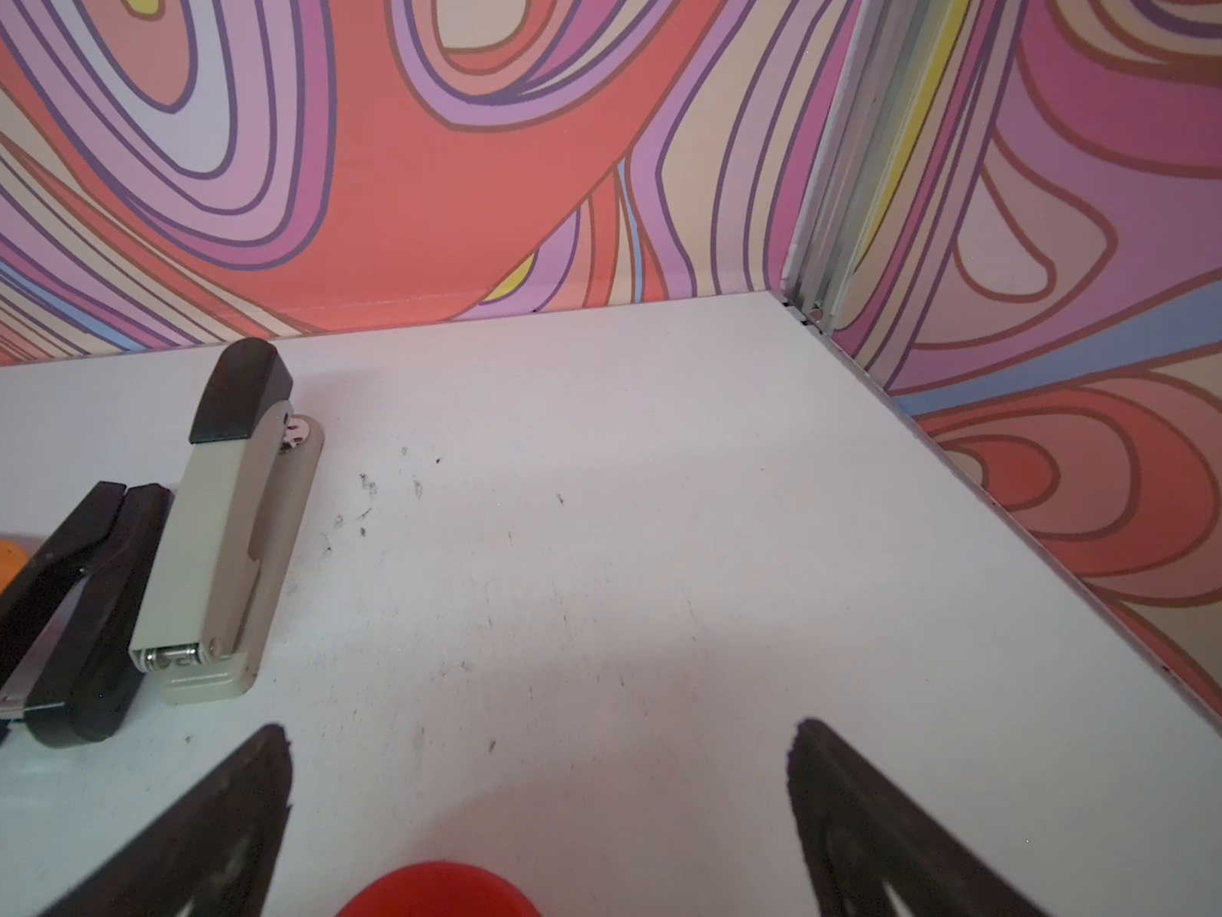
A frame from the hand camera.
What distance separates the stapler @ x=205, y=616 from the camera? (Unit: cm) 17.9 cm
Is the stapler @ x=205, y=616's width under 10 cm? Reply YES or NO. YES
